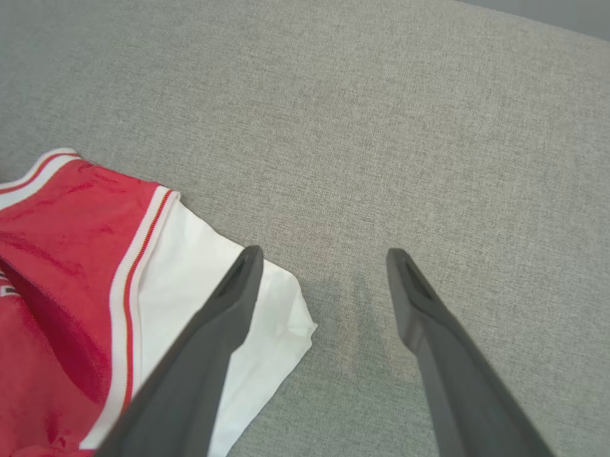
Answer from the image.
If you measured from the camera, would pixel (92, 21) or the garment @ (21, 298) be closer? The nearer one is the garment @ (21, 298).
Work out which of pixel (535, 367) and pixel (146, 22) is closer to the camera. That would be pixel (535, 367).
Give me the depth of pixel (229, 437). The depth is 17.4 cm.
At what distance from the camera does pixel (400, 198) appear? Pixel (400, 198) sits about 19.5 cm away.
